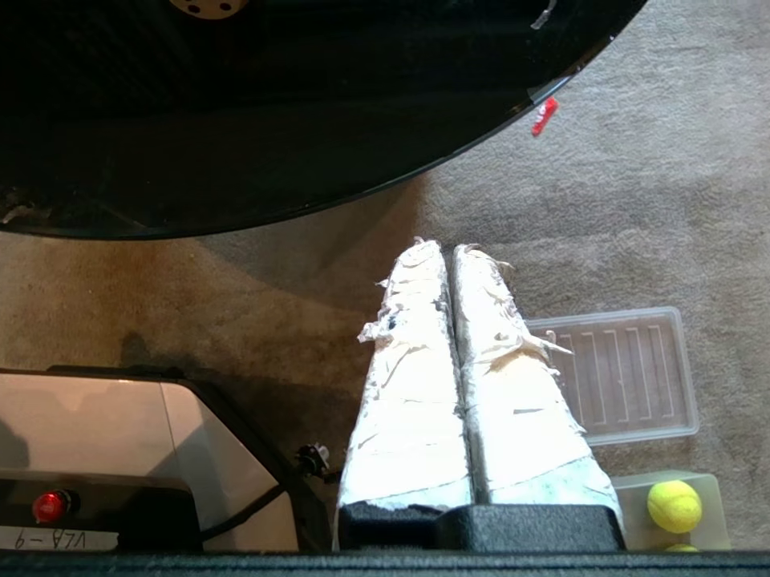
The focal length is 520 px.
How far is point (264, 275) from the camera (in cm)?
75.1
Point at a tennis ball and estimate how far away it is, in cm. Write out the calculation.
Location: (674, 506)
Edge pixels: (674, 480), (674, 534)
Span in pixels = 534 - 480 = 54 px
Actual span ≈ 6.8 cm
Distance from the camera = focal length * actual span / span in pixels = 520 * 6.8 / 54 = 65.5 cm
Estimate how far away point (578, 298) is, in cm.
74.7
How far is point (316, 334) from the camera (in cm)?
73.8
